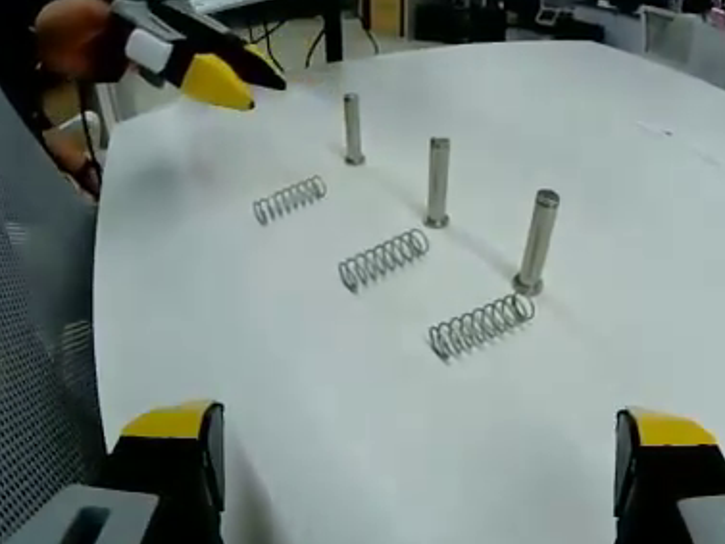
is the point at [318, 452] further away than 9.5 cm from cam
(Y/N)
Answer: Y
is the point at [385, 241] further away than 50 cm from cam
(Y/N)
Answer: N
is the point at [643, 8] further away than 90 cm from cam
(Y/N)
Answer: Y
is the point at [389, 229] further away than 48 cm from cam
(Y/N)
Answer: N
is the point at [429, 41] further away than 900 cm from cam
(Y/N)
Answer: N
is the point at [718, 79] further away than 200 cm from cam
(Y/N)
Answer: N
